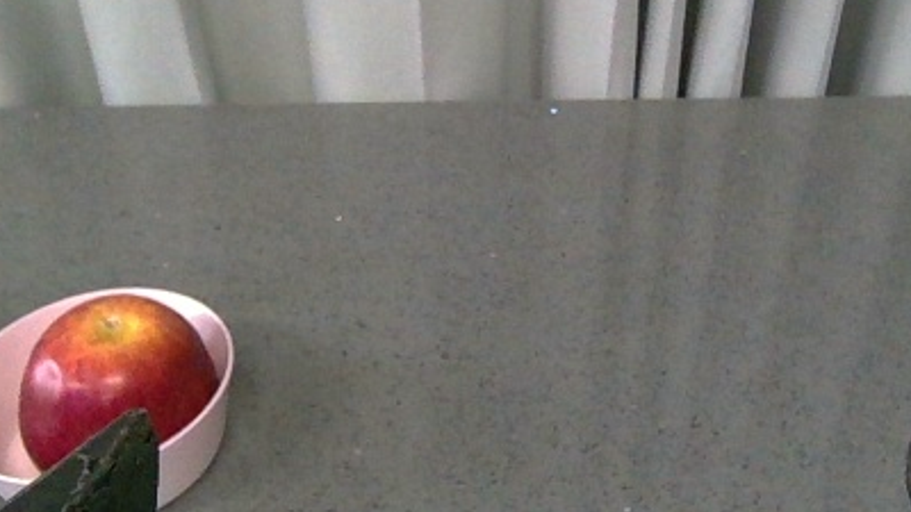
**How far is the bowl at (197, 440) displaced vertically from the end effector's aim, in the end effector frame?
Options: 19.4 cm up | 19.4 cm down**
19.4 cm down

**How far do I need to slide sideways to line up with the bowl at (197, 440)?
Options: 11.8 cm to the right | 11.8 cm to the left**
11.8 cm to the left

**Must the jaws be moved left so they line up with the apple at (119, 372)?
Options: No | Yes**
Yes

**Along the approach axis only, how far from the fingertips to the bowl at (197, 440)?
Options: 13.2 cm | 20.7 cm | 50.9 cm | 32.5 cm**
20.7 cm

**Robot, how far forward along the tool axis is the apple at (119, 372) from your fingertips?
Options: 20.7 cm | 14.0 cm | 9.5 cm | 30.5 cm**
20.7 cm

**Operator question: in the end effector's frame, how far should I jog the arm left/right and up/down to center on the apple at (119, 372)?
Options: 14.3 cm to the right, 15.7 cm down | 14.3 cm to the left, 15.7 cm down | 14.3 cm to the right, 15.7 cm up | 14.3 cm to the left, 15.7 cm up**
14.3 cm to the left, 15.7 cm down

